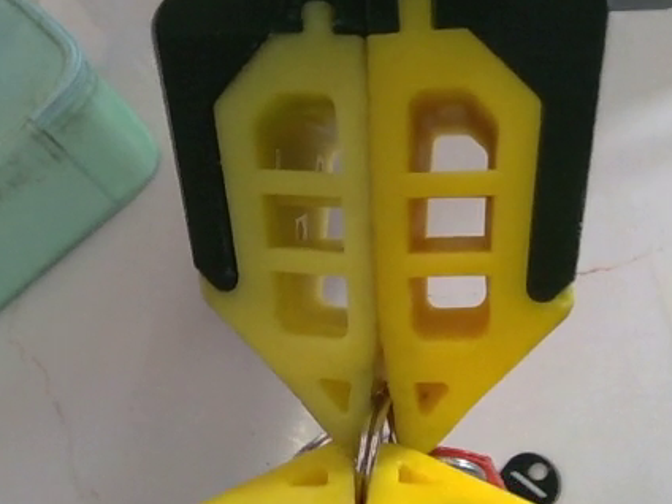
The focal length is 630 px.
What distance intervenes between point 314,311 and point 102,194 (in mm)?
358

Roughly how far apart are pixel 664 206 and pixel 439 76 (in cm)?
25.0

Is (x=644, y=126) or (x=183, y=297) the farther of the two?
(x=183, y=297)

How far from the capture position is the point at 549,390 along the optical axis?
25.3 centimetres

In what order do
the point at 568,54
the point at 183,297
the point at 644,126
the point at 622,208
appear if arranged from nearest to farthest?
the point at 568,54
the point at 622,208
the point at 644,126
the point at 183,297

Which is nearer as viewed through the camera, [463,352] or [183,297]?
[463,352]

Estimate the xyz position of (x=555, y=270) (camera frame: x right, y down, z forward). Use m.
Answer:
(0.028, 0.002, 0.077)

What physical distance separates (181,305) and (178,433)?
0.08 meters

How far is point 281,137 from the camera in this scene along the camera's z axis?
8.3 cm

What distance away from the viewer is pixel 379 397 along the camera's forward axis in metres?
0.09

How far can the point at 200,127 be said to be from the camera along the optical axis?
7.9 cm

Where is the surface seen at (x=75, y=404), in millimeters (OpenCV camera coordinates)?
(-142, 84, 344)

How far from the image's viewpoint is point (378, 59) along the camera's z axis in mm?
71

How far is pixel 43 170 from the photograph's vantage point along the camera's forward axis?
38.4 centimetres

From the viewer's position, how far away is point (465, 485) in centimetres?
7.7

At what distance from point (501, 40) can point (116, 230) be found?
1.270 feet

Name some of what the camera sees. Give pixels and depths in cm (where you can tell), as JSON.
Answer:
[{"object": "red tag", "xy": [466, 462]}, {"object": "ring", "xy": [381, 425]}, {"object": "black tag", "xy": [530, 476], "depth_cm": 23.6}]

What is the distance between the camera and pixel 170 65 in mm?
77
